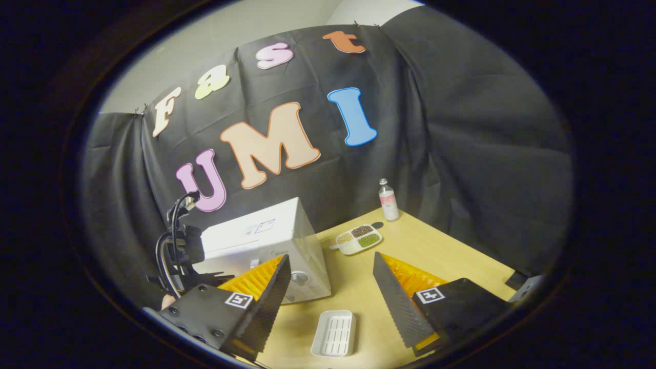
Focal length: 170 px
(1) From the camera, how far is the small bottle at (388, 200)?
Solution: 22.4 inches
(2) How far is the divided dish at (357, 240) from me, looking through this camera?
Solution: 21.6 inches
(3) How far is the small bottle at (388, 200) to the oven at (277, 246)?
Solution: 17.0 inches
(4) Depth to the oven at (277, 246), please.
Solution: 10.7 inches
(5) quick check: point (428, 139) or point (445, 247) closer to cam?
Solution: point (445, 247)
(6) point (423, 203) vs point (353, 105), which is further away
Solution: point (423, 203)
